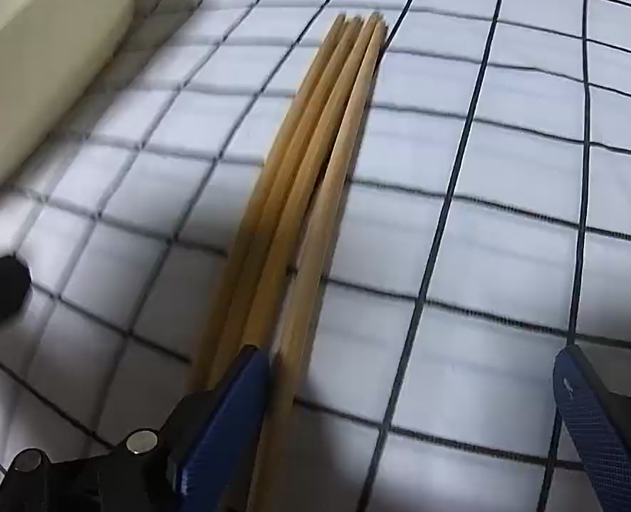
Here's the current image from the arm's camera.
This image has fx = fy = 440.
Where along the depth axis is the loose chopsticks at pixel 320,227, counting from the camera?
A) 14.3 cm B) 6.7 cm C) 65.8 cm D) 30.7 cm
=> A
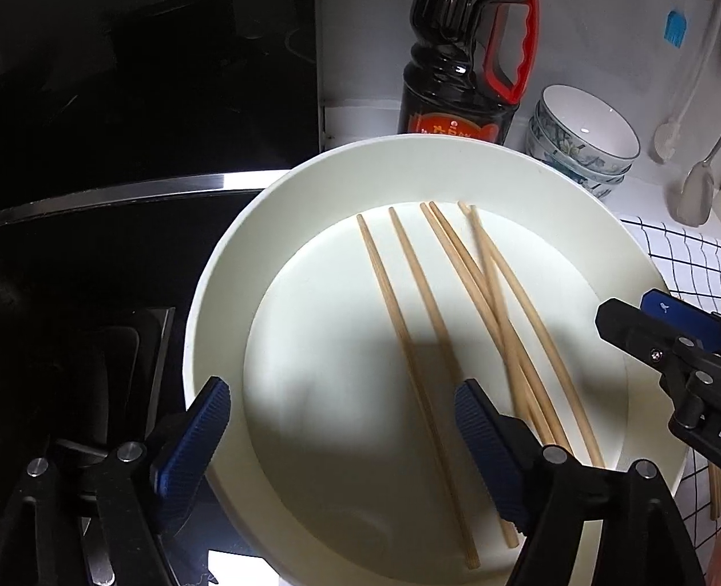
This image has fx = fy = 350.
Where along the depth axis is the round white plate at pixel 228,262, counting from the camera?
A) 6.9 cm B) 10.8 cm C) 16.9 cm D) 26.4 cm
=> C
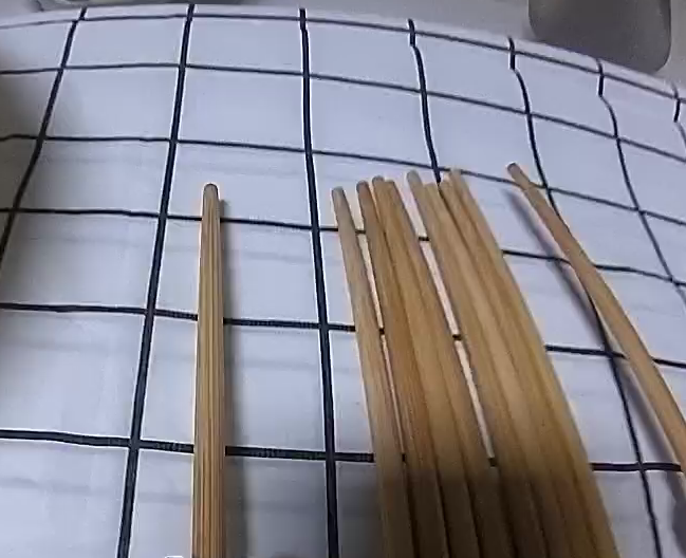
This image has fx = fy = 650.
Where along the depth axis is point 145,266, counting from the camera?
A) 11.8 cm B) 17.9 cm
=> B
